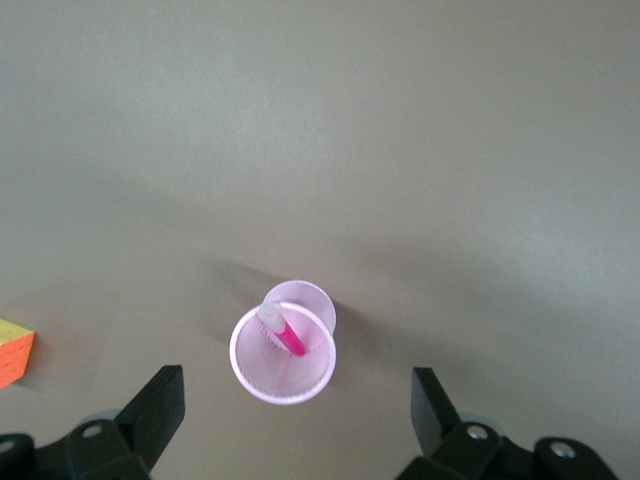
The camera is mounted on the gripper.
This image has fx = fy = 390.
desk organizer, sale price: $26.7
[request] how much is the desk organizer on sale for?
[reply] $26.7
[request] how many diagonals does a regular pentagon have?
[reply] a regular pentagon has five diagonals.
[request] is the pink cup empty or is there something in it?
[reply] it's not empty, there's a pink and white pen-like thing in it.
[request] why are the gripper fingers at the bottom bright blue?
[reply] they aren't blue, the gripper fingers are black.
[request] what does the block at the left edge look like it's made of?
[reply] it looks like painted wood.
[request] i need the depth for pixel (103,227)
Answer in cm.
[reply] about 42.0 centimeters
